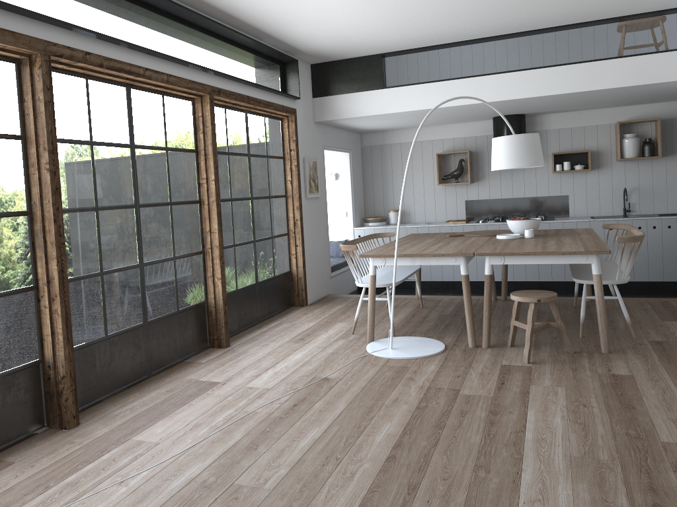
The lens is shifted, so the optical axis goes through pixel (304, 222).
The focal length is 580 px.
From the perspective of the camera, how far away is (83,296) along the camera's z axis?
3.73 metres

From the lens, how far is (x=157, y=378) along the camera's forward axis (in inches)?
168

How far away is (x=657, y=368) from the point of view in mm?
3817

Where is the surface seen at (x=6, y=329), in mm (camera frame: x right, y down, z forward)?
(-1632, 589, 3197)

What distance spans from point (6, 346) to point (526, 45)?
18.4ft

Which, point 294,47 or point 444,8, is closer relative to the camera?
point 444,8

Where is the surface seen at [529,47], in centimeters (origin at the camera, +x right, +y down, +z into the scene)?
(238, -185, 619)

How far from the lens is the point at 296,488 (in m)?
2.56

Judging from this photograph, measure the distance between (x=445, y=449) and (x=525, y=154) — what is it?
9.80 feet

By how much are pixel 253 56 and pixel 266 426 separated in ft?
12.9

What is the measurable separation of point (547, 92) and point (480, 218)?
8.32ft

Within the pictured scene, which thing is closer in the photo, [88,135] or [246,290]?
[88,135]

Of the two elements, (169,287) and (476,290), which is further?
(476,290)

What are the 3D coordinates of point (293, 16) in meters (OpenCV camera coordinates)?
(-0.10, -1.81, 5.14)

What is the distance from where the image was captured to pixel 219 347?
505 cm

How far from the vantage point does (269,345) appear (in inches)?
198

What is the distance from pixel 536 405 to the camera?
3321 millimetres

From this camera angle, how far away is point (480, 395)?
354 cm

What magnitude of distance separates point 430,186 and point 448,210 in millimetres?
444

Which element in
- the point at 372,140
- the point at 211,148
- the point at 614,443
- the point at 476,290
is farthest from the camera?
the point at 372,140

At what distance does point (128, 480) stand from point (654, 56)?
5.89m

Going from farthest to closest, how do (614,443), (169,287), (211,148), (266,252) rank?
(266,252), (211,148), (169,287), (614,443)

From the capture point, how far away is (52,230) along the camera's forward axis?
3.34m
